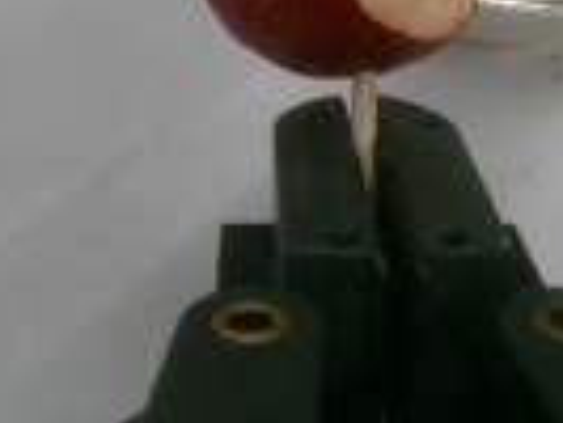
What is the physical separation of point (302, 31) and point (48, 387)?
0.232ft

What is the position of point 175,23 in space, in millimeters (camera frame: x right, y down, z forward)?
(-18, -32, 155)

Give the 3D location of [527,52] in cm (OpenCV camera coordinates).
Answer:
(4.3, -2.8, 15.9)

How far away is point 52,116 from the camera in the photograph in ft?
0.473

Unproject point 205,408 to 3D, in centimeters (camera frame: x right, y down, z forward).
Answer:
(-0.5, 1.3, 6.2)

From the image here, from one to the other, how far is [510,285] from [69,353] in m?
0.072

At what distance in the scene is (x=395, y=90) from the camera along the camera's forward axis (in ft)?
0.502

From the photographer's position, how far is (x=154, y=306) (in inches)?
5.20

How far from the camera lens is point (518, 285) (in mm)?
76

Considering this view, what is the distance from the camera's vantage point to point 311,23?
0.246 feet

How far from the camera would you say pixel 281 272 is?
0.078 m

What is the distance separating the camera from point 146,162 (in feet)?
0.466

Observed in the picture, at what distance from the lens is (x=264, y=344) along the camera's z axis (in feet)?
0.225

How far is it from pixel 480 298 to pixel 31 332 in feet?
0.245

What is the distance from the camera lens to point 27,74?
147mm
